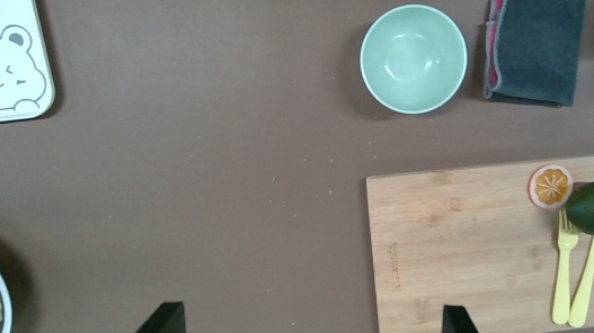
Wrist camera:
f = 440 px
The orange slice is approximately 5.5 cm in width.
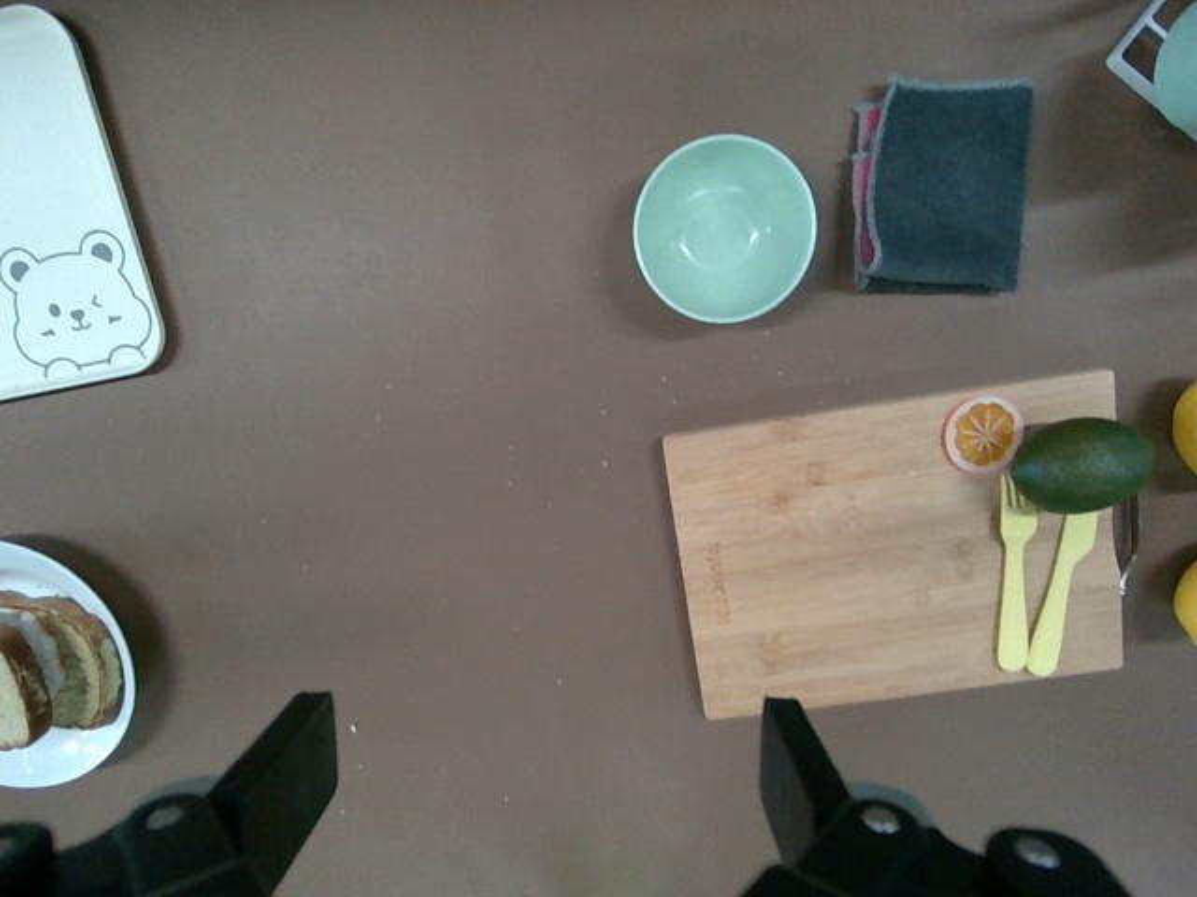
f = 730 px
The grey cloth is approximately 10.7 cm in width.
